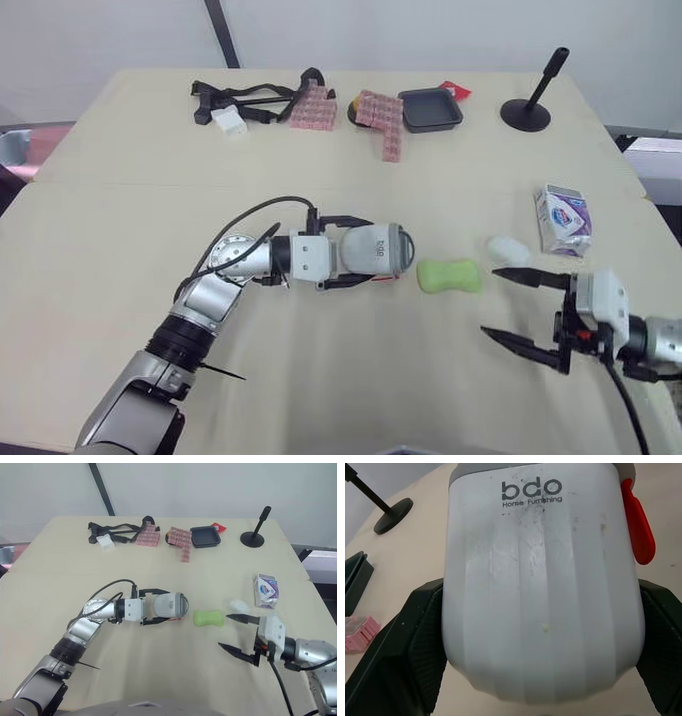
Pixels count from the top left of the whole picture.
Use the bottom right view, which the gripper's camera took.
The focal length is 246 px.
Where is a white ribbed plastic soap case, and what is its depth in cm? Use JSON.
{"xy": [541, 576], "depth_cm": 6.9}
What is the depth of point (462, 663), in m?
0.07
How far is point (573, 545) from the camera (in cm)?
7.1
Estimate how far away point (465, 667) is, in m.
0.07
